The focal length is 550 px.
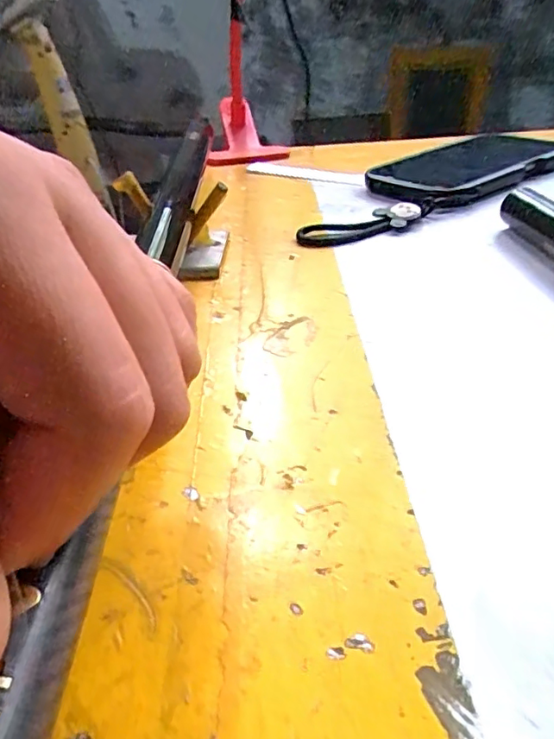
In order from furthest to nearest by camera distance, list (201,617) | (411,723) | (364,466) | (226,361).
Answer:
1. (226,361)
2. (364,466)
3. (201,617)
4. (411,723)

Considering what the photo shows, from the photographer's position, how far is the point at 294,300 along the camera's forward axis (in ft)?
0.85

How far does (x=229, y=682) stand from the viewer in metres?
0.12

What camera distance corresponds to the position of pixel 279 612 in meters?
0.13

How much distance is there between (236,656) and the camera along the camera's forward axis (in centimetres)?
12.0

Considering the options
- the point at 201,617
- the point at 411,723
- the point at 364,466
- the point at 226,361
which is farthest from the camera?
the point at 226,361

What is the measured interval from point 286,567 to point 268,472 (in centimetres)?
3.3

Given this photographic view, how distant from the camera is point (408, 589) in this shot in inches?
5.15

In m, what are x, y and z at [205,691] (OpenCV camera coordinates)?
(-0.015, 0.067, 0.114)

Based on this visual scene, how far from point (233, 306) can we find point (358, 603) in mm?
159

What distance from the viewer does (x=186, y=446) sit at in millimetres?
176

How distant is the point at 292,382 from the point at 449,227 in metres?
0.18

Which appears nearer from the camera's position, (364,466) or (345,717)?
(345,717)

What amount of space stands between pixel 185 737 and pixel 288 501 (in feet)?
0.21

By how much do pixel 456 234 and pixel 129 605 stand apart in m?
0.27

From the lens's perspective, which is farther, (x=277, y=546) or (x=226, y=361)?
(x=226, y=361)

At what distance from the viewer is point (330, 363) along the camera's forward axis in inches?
8.31

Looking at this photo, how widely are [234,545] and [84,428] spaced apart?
74 millimetres

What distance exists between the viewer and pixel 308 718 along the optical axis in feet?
0.36

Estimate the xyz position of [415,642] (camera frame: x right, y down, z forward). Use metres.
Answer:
(0.030, 0.060, 0.120)

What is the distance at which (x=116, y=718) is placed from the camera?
0.11 metres

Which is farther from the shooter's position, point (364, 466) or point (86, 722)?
point (364, 466)

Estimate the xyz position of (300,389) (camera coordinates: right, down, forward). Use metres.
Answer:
(0.009, 0.007, 0.199)
